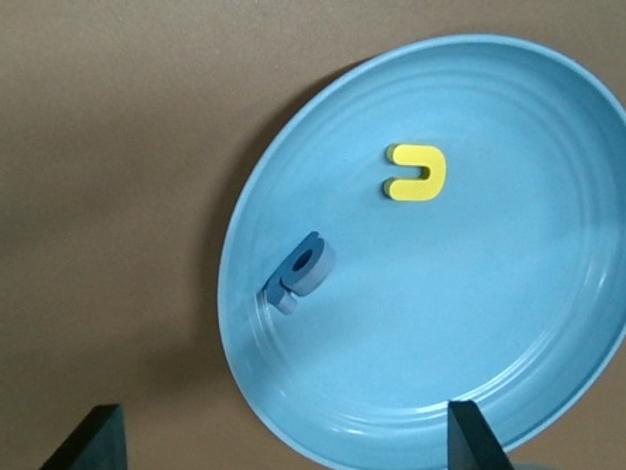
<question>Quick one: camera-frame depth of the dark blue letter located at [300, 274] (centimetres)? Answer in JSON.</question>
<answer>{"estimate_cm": 21.3}</answer>
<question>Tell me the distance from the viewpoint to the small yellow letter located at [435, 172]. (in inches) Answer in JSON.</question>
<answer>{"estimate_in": 8.8}</answer>
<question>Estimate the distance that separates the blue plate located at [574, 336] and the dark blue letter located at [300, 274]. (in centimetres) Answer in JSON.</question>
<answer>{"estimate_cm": 14.6}</answer>
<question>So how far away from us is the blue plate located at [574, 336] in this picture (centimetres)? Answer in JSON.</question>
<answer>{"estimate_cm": 26.5}</answer>
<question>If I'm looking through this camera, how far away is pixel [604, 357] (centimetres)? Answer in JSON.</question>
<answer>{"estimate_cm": 25.8}</answer>
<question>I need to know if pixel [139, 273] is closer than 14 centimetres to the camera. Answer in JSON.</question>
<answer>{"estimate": false}</answer>
